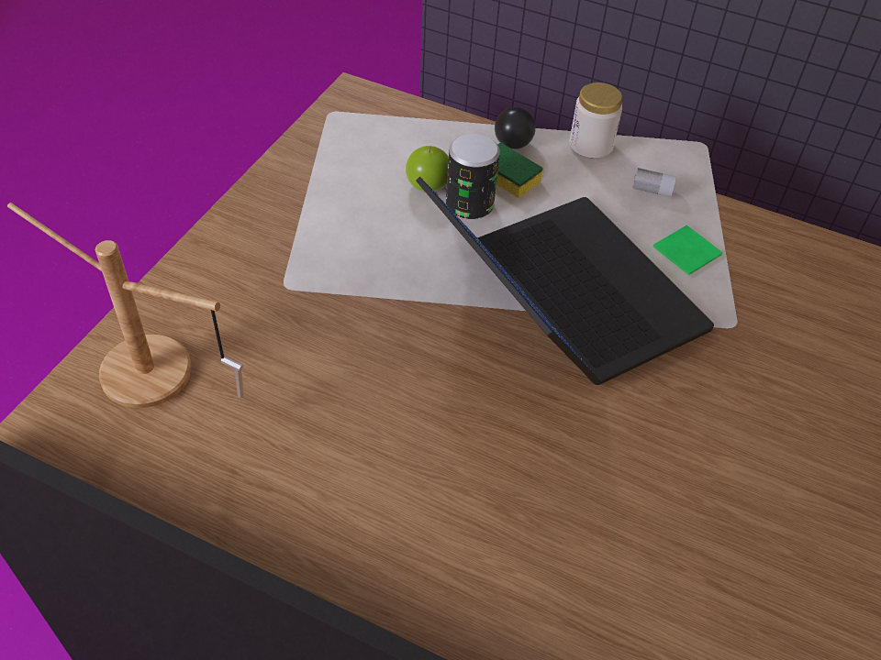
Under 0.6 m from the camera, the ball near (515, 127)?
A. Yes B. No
B. No
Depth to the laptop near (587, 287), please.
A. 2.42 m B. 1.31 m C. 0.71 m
B. 1.31 m
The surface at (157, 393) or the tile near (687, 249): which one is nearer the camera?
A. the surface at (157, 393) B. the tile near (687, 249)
A. the surface at (157, 393)
